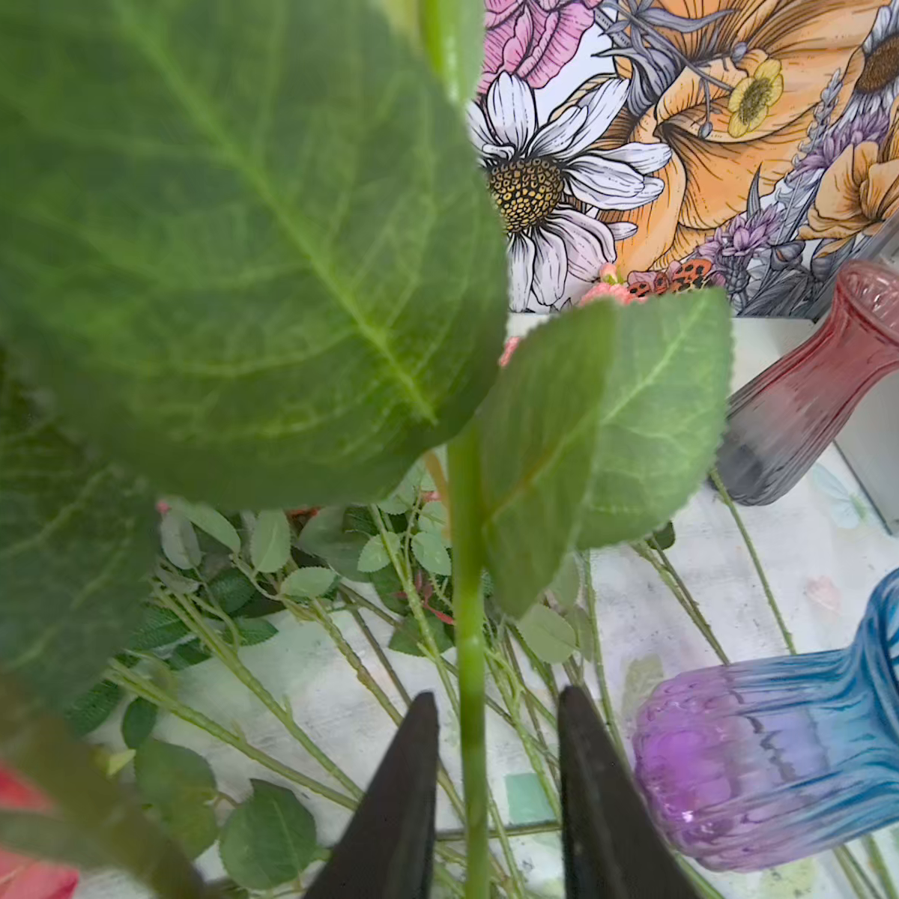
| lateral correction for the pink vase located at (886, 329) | right |
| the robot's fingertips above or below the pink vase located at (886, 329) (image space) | below |
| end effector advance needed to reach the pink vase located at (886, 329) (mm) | 292 |
